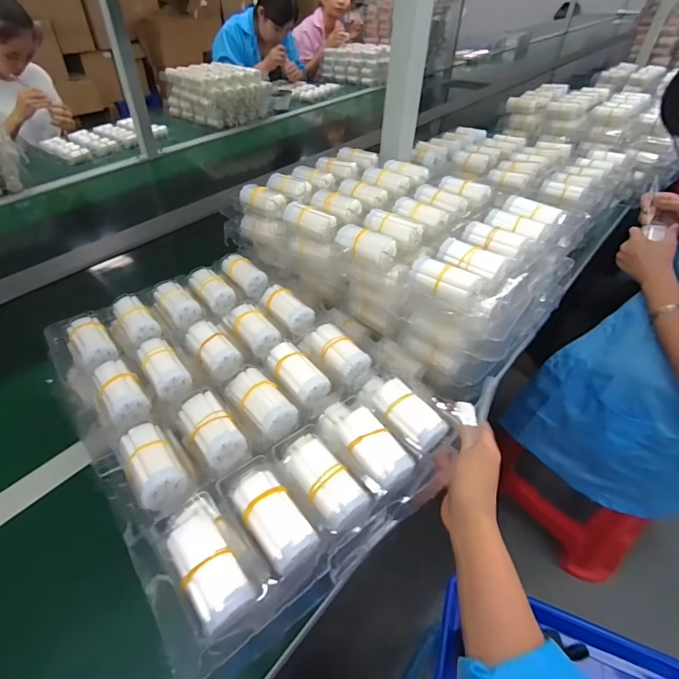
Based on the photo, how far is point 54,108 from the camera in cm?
117.2

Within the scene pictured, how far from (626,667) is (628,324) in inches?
20.45

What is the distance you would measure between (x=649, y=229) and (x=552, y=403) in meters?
0.370

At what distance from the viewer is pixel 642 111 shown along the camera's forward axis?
986 millimetres

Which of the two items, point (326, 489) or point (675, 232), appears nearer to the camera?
point (326, 489)

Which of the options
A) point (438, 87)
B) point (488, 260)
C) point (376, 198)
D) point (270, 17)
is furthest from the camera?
point (438, 87)

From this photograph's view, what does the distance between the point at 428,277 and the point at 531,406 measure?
26.98 inches

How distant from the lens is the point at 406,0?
0.544 metres

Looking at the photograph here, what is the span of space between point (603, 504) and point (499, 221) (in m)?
0.733

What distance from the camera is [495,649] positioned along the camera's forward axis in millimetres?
334

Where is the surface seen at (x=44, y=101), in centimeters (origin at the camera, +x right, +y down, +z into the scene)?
(-92.5, -74.5, 114.4)

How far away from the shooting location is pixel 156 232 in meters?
0.819

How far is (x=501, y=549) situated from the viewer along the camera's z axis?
1.244 ft

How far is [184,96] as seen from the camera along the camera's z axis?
4.434ft

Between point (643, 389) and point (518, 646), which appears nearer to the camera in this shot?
point (518, 646)

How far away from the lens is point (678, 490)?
35.74 inches

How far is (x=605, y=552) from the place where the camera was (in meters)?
1.039

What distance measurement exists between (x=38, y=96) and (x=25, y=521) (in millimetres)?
1322

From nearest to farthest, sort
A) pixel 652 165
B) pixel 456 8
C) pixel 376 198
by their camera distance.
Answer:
pixel 376 198 → pixel 652 165 → pixel 456 8

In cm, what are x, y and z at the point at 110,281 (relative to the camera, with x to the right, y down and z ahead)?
(-47.5, -12.0, 79.1)

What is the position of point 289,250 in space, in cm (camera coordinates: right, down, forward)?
(-7.0, -12.1, 53.6)

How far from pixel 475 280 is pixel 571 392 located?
1.905 ft

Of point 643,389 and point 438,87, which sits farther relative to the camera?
point 438,87
